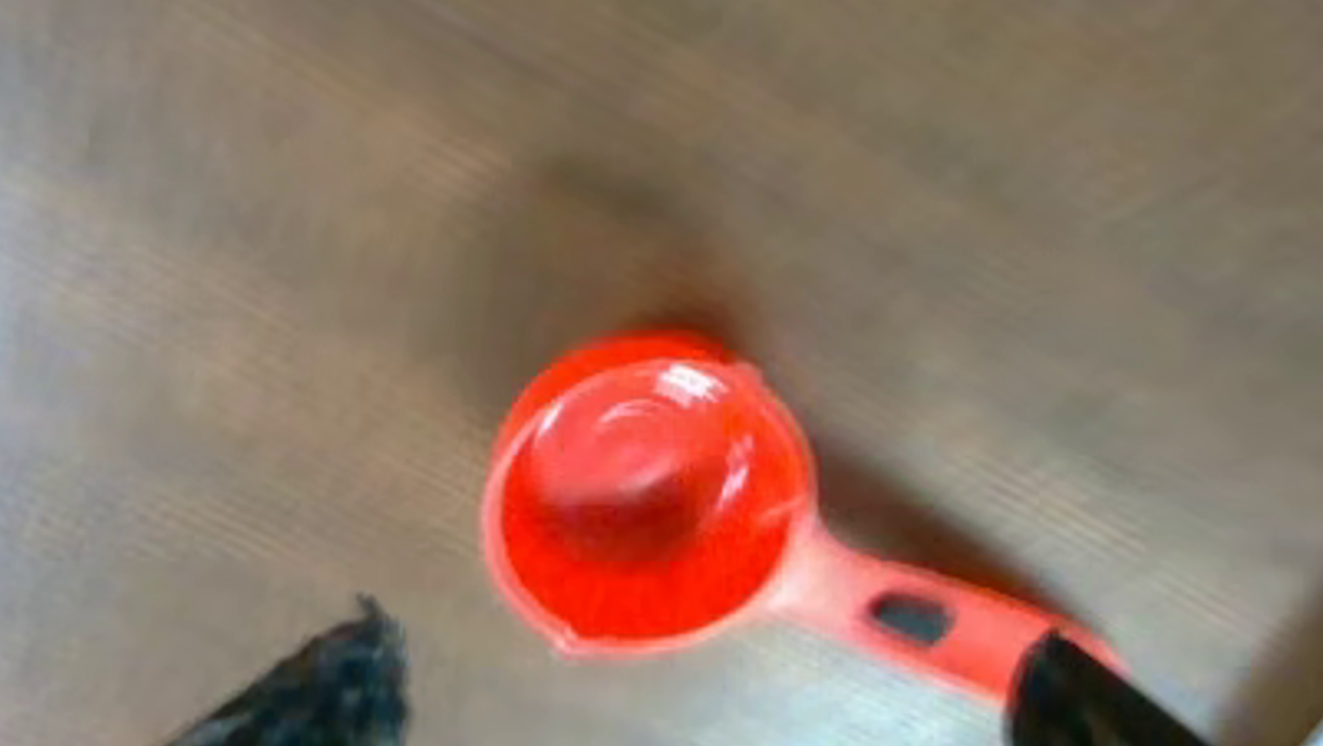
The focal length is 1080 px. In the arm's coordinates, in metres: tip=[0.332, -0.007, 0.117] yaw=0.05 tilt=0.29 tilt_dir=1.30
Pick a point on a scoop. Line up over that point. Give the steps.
Scoop: at (661, 542)
Spot straight below the gripper: (662, 379)
Gap right in the image: about -0.001 m
Gap up in the image: about -0.036 m
Image right, in the arm's axes = (cos(yaw), sin(yaw)) = (cos(0.05), sin(0.05)) = (0.999, 0.050)
Image up, in the arm's axes = (-sin(yaw), cos(yaw)) = (-0.050, 0.999)
Move = gap right * image right + gap up * image up = -0.001 * (0.999, 0.050) + (-0.036) * (-0.050, 0.999) = (0.001, -0.036) m
New position = tip + move = (0.332, -0.007) + (0.001, -0.036) = (0.333, -0.043) m
Distance to move = sqrt(0.001^2 + (-0.036)^2) = 0.036 m
Lined up before moving (within 0.02 m)? 0.036 >= 0.02, so no
